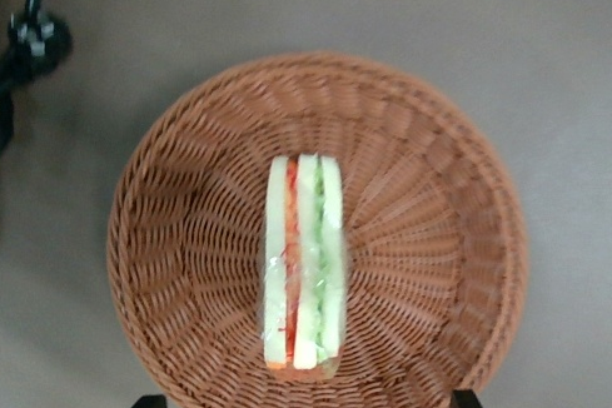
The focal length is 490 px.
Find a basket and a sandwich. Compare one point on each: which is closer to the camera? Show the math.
Basket: at (447, 306), depth ≈ 38.3 cm
Sandwich: at (303, 263), depth ≈ 29.6 cm
Comparison: 29.6 < 38.3
Answer: sandwich
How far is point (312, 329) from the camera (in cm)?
27.8
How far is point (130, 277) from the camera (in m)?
0.346
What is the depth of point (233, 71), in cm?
30.7
